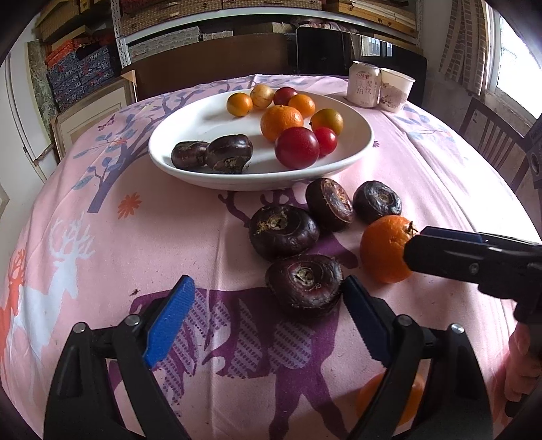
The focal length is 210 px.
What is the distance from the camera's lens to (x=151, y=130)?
284mm

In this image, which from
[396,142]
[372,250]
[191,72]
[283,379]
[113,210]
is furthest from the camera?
[191,72]

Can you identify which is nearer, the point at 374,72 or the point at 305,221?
the point at 305,221

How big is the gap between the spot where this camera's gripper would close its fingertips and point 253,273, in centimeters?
1.0

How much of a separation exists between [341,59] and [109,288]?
4.168 ft

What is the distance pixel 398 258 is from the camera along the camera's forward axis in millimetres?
103

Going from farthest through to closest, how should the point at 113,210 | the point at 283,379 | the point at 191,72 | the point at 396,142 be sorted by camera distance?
the point at 191,72 > the point at 396,142 > the point at 113,210 > the point at 283,379

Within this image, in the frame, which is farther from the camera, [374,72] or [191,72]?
[191,72]

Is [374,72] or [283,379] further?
[374,72]

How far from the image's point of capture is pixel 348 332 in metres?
0.106

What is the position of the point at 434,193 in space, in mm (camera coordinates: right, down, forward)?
(185, -32, 174)

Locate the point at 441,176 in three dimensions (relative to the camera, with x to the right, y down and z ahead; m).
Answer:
(0.226, -0.061, 0.195)

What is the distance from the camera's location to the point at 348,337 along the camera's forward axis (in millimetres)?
104

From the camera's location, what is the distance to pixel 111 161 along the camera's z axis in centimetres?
23.9

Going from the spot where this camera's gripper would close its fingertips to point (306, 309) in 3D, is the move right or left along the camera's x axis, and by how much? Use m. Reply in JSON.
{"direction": "right", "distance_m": 0.020}

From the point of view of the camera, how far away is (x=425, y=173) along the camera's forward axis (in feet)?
0.645

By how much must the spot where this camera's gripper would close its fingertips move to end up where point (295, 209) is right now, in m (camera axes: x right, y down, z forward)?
(0.019, -0.044, 0.009)

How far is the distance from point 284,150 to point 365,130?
0.357 ft

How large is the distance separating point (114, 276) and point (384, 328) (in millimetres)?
181

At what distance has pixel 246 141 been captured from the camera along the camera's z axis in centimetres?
16.4

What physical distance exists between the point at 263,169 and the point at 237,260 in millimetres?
89

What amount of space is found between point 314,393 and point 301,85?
518mm

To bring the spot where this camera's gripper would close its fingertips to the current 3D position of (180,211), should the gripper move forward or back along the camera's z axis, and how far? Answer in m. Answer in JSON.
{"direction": "forward", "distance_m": 0.038}

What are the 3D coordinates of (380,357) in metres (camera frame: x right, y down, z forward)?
(0.043, 0.052, 0.059)

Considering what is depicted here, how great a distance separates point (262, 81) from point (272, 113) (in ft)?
1.079

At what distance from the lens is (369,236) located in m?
0.118

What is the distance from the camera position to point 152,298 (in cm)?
12.0
